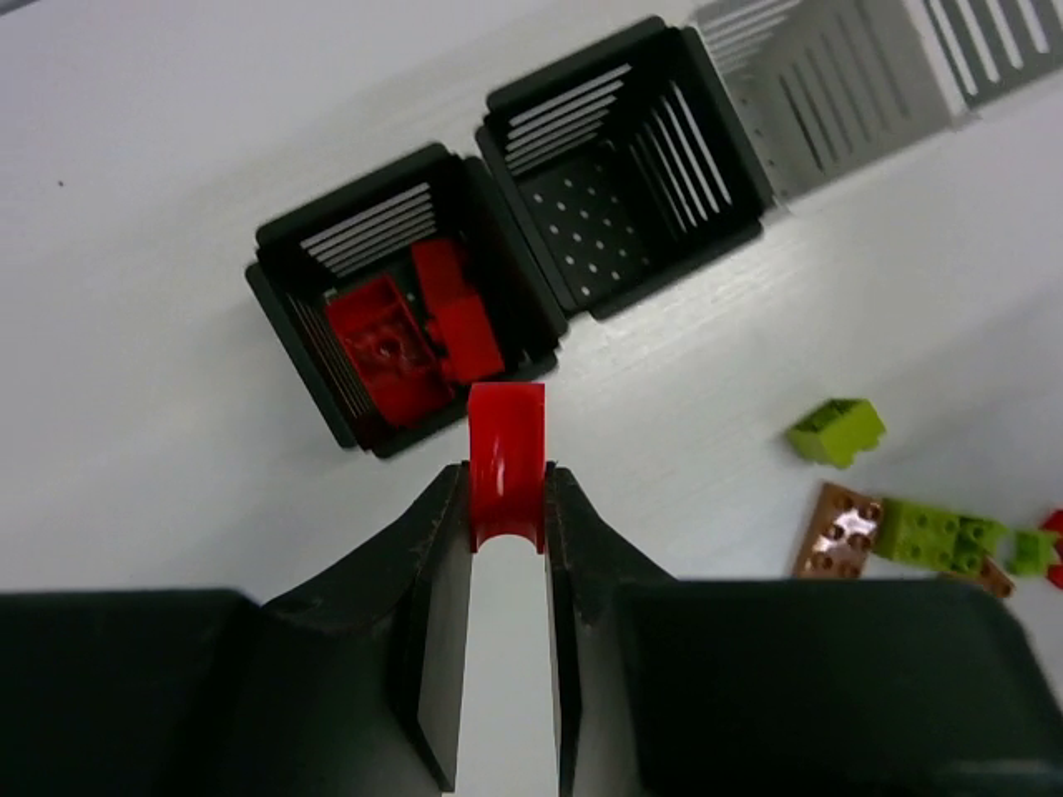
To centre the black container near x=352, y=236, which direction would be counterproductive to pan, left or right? right
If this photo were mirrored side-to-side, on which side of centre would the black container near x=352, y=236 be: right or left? right
